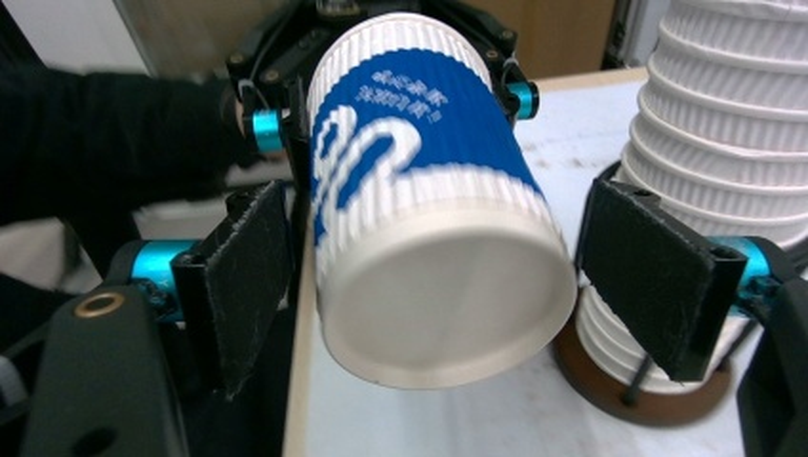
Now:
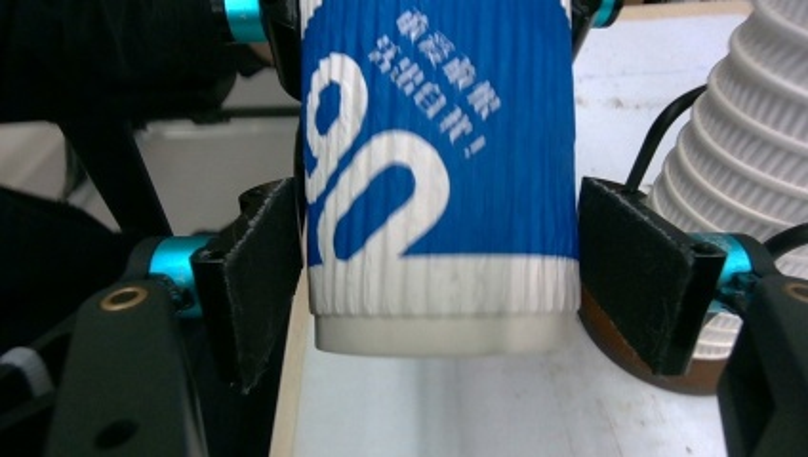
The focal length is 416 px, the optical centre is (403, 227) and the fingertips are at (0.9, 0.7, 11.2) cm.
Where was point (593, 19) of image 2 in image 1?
[517, 115]
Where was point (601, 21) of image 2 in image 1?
[525, 115]
